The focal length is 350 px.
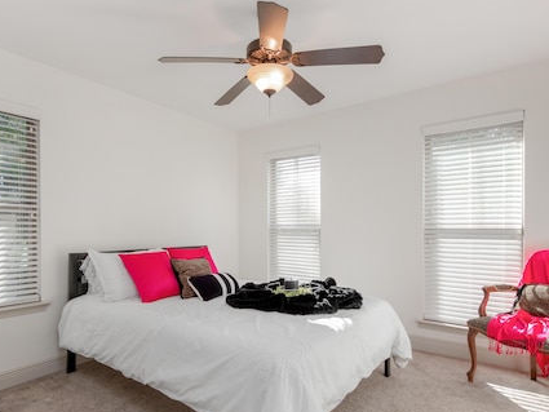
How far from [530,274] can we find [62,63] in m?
4.34

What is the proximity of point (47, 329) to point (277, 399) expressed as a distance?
7.82 ft

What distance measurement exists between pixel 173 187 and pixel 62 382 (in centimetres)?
229

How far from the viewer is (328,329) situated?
2.07m

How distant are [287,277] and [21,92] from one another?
3506 millimetres

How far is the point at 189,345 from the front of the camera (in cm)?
198

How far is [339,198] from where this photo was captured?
419 cm

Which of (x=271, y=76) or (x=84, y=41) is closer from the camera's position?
(x=271, y=76)

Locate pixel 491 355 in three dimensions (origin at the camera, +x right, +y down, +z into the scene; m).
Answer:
(1.98, 1.39, 3.25)

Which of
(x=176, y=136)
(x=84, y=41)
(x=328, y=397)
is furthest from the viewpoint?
(x=176, y=136)

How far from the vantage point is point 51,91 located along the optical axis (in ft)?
9.84

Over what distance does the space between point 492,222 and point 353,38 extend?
212 centimetres

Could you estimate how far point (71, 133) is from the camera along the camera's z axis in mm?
3124

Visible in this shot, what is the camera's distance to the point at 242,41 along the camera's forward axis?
8.74 ft

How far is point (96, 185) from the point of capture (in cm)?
328

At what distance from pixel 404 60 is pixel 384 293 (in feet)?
7.58

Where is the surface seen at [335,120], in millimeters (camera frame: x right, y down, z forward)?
(700, -995, 4273)

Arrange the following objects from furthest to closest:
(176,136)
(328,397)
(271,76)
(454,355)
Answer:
(176,136)
(454,355)
(271,76)
(328,397)

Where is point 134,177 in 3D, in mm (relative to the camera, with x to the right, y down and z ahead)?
(-1516, -296, 3659)

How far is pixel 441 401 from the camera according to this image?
8.29 ft

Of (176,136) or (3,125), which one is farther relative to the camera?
(176,136)

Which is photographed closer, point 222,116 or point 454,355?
point 454,355

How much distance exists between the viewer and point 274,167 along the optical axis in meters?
4.82
